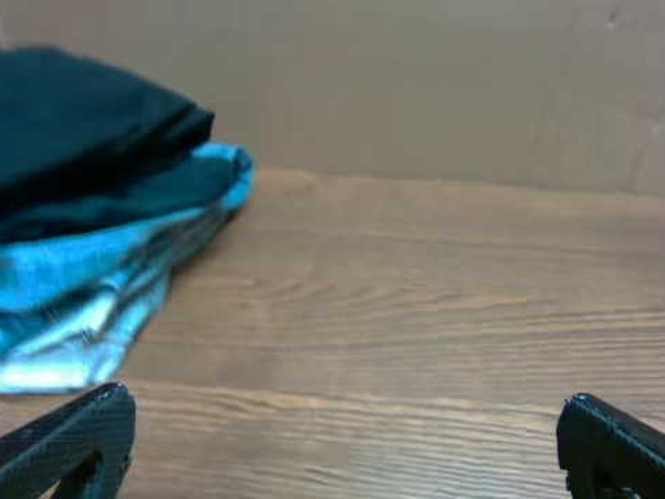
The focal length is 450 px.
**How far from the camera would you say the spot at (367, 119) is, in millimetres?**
577

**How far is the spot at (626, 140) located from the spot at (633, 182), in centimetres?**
6.4

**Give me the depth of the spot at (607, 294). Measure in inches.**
15.8

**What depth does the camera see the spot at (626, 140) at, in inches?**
22.5

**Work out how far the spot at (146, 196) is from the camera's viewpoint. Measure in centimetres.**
32.9

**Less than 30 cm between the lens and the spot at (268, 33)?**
no

